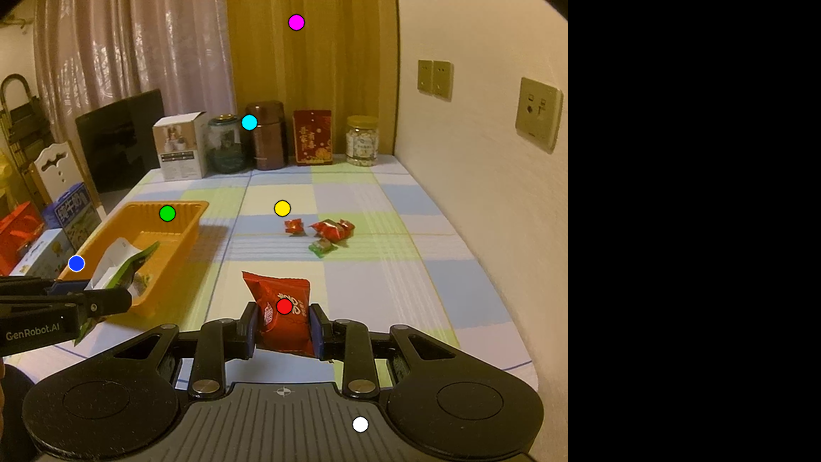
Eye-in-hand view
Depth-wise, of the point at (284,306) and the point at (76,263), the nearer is the point at (284,306).
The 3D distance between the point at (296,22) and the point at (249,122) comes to 346mm.
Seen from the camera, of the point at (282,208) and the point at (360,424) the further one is the point at (282,208).
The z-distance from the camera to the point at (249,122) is 693mm.
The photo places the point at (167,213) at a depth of 518mm.
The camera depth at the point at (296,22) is 562mm.
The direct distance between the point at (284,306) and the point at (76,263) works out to 443mm.
